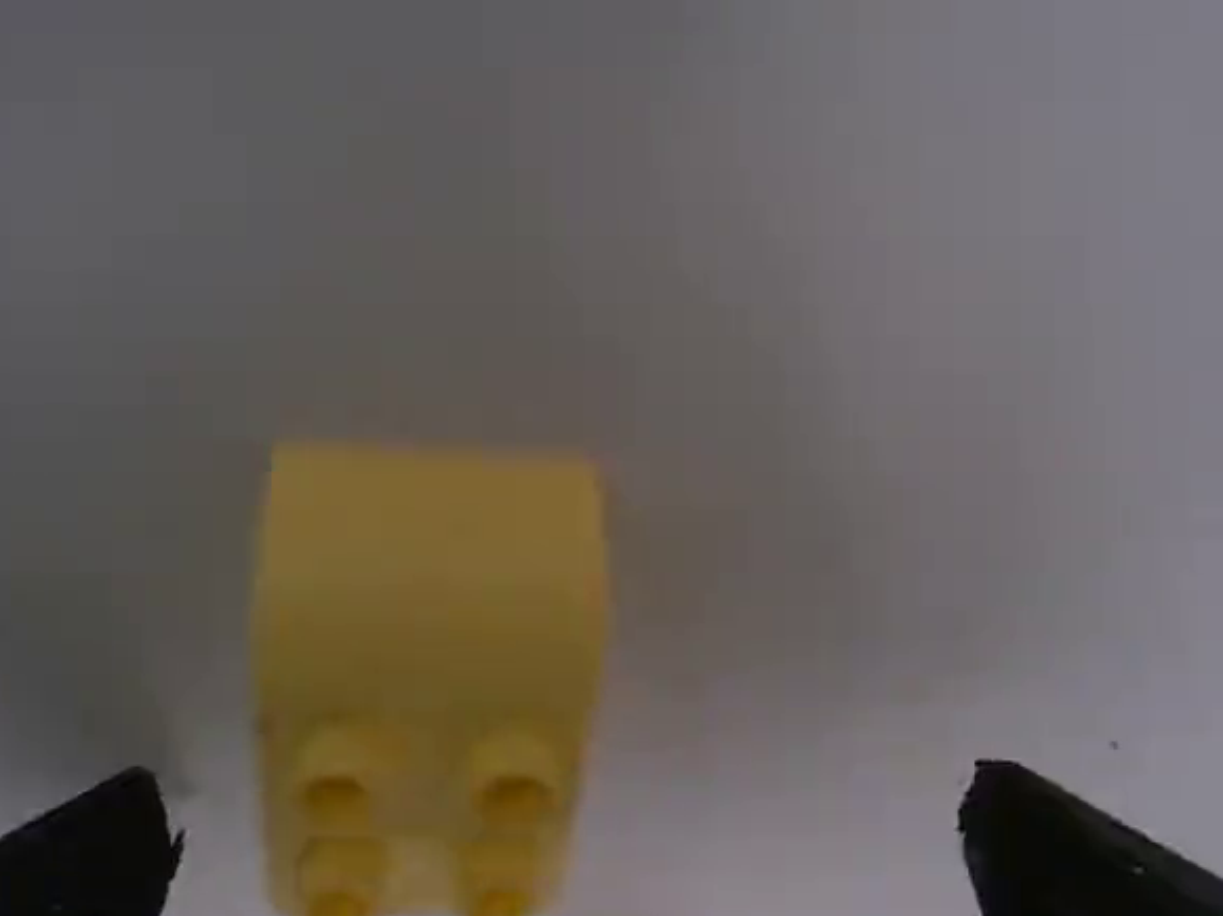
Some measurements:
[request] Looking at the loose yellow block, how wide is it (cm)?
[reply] Around 3.0 cm
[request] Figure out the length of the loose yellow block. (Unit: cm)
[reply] Around 5.0 cm
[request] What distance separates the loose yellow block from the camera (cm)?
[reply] Around 7.0 cm
